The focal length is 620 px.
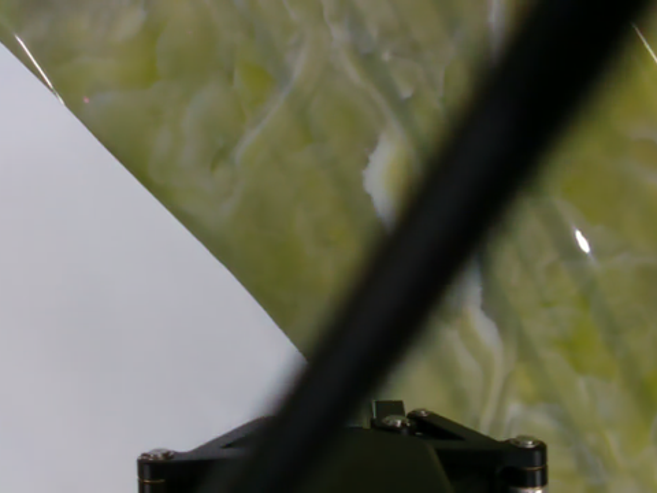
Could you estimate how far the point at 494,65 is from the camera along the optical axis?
0.280 metres

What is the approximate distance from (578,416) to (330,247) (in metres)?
0.148

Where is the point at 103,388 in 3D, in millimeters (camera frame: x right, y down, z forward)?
(-108, 68, 301)

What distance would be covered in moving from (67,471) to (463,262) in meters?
0.219

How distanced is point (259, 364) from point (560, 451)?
0.155m

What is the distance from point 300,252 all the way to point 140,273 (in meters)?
0.076

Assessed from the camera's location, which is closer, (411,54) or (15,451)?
(411,54)

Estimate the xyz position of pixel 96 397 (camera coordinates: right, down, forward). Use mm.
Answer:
(-112, 73, 301)

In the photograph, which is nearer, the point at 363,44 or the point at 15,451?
the point at 363,44

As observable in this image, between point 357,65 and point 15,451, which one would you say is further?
point 15,451

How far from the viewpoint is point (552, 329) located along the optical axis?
0.296 meters

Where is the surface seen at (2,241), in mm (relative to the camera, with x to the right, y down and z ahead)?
(-151, -2, 293)

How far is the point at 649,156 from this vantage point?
0.914 ft

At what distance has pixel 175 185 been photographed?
0.288 m

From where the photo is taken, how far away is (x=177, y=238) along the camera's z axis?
290 millimetres

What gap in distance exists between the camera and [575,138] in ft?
0.926

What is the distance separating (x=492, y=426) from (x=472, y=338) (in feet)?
0.150

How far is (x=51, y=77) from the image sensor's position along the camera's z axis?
0.282 meters

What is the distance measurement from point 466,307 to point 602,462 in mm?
105

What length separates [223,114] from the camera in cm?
28.4

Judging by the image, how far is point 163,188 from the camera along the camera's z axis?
0.288m
